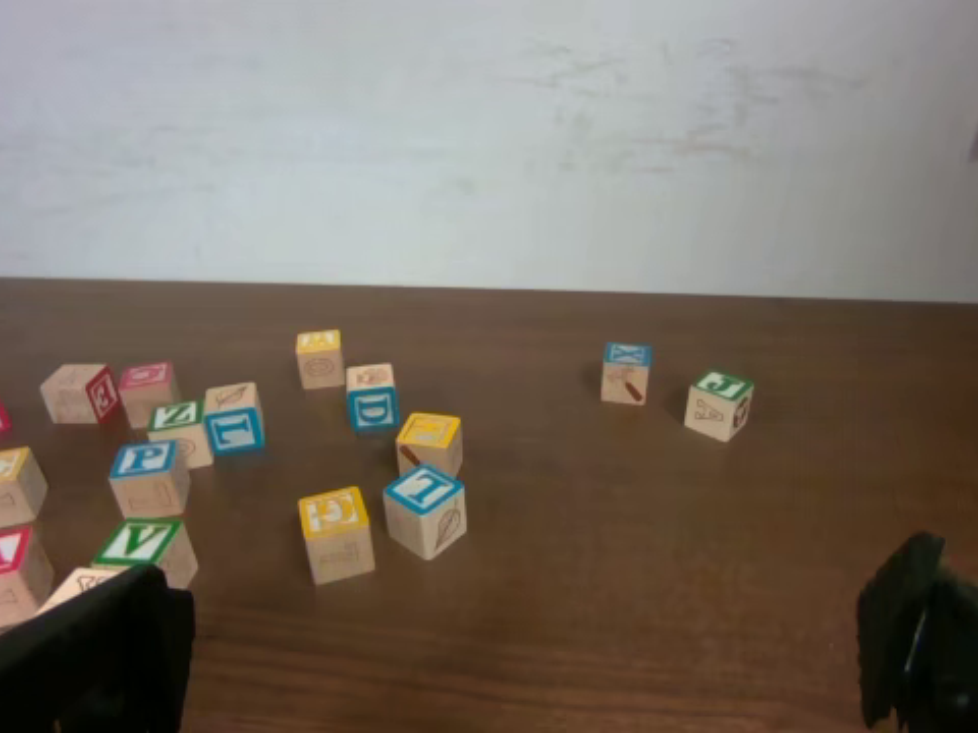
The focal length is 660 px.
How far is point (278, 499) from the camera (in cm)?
37.8
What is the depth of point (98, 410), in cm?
44.5
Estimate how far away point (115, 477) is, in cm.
34.7
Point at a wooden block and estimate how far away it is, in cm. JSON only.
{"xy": [331, 512], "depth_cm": 32.3}
